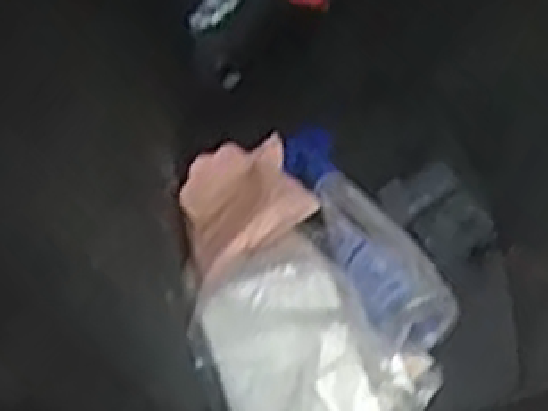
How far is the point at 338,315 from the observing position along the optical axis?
833 millimetres

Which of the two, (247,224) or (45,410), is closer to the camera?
(45,410)

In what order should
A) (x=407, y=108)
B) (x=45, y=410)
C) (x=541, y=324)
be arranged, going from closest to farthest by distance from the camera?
1. (x=45, y=410)
2. (x=541, y=324)
3. (x=407, y=108)

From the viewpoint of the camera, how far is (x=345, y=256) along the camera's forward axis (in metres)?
0.878

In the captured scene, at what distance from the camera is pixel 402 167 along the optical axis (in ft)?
3.083

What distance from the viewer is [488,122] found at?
933mm

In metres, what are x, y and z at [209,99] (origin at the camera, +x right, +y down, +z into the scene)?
(-0.059, -0.098, 1.087)

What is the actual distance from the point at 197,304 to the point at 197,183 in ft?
0.420

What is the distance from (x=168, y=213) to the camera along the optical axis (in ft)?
2.950

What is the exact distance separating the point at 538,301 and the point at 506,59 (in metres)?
0.211

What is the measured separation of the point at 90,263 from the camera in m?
0.755

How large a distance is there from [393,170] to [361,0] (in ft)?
0.554

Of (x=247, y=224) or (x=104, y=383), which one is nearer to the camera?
(x=104, y=383)

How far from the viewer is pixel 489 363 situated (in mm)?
853

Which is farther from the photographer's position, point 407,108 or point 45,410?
point 407,108

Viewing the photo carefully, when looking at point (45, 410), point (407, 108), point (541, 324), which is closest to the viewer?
point (45, 410)

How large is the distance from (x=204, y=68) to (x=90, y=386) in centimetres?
50.6

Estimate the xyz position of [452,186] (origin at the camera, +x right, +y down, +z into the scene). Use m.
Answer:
(0.141, -0.015, 0.916)

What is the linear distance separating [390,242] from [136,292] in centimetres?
19.2

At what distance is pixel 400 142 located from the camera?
3.133ft

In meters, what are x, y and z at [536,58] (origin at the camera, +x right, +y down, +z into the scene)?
(0.212, -0.119, 0.933)

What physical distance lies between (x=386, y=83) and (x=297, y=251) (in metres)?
0.199

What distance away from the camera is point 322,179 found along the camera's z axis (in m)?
0.962
